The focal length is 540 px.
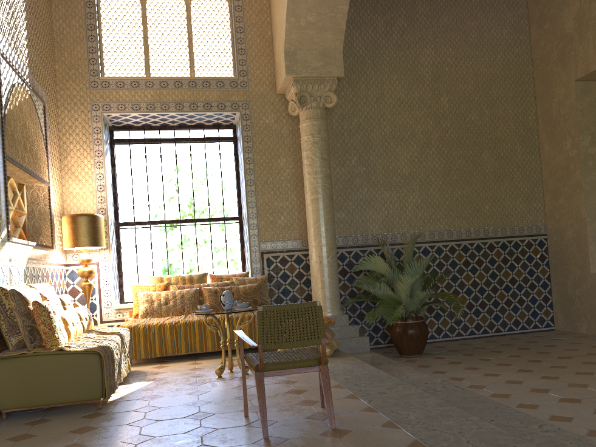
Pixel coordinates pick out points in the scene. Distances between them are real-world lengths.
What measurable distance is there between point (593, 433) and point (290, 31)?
27.9 feet

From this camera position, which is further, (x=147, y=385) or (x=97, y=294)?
(x=97, y=294)

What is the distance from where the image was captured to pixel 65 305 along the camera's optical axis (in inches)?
317

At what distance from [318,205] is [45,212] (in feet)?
16.6

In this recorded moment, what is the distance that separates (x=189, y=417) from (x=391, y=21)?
10182 mm

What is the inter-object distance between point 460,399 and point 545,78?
9.29m

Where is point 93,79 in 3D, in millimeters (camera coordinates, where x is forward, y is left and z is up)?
(11157, 4166, 2936)

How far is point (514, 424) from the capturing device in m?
5.31

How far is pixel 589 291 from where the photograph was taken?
11577mm

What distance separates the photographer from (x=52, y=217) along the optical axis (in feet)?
32.3

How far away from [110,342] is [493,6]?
37.9ft

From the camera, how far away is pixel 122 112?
11205 millimetres

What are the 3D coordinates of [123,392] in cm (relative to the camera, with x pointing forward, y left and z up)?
(730, 241, -233)

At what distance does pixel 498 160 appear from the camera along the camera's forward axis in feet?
42.1

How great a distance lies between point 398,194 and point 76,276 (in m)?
7.09

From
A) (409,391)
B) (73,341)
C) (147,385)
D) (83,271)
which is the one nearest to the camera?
(409,391)

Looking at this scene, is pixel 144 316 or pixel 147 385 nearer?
pixel 147 385

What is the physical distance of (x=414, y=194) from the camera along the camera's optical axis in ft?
40.4

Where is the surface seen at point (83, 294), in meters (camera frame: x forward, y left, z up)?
(10.70, 4.29, -1.43)

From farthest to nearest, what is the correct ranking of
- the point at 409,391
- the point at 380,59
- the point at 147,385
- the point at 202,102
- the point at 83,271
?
the point at 380,59 > the point at 202,102 > the point at 83,271 > the point at 147,385 > the point at 409,391

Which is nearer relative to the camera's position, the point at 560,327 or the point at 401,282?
the point at 401,282

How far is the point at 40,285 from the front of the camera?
26.3 feet

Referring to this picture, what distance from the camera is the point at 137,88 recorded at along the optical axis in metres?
11.3
